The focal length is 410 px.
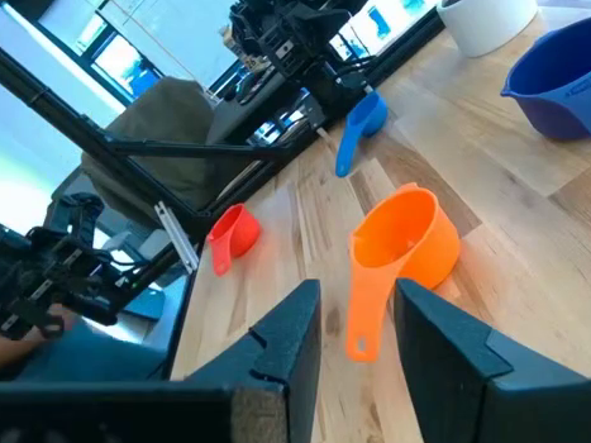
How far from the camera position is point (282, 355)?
65 mm

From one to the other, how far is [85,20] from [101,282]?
3.057 meters

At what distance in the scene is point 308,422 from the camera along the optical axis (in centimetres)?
8.0

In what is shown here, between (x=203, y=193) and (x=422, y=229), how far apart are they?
126.5 cm

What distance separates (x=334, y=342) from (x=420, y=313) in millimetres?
277

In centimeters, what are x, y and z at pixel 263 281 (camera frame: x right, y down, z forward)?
(-3.8, 7.5, 51.5)

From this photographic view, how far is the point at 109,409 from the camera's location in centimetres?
3.5

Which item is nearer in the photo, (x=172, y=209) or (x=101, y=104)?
(x=172, y=209)

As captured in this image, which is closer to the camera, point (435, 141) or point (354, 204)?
point (435, 141)

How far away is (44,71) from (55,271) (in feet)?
9.803

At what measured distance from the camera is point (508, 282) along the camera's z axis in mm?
262

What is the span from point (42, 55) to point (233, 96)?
2.554 meters

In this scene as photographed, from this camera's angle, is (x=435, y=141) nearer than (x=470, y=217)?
No

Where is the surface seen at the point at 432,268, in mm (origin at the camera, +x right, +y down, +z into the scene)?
(98, 34, 286)

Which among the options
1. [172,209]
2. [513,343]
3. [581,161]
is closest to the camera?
[513,343]

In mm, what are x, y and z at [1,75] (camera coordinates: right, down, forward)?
(-447, -223, 653)

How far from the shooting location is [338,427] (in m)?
0.285

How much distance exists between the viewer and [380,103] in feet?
1.828

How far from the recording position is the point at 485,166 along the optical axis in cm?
35.6

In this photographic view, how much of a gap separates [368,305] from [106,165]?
24.43 inches

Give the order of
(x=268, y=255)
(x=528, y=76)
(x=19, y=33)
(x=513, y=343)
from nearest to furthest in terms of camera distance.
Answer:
(x=513, y=343) < (x=528, y=76) < (x=268, y=255) < (x=19, y=33)

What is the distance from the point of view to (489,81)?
1.474ft

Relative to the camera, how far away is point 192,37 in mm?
3162
